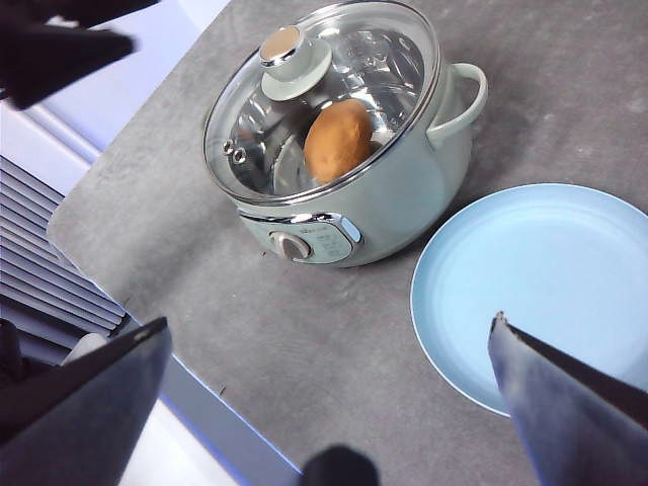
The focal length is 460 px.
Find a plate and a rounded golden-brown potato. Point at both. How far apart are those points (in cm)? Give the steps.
Plate: at (552, 255), depth ≈ 38.7 cm
Rounded golden-brown potato: at (336, 147), depth ≈ 43.0 cm
Gap across the image ≈ 20.8 cm
Depth gap = 43.0 − 38.7 = 4.3 cm
Distance = √(gap across the image² + depth gap²) = √(20.8² + 4.3²) = 21.2 cm
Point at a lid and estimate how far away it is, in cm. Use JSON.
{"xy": [370, 53], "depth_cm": 45.9}
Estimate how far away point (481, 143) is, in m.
0.48
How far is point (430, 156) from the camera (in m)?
0.38
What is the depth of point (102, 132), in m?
1.43
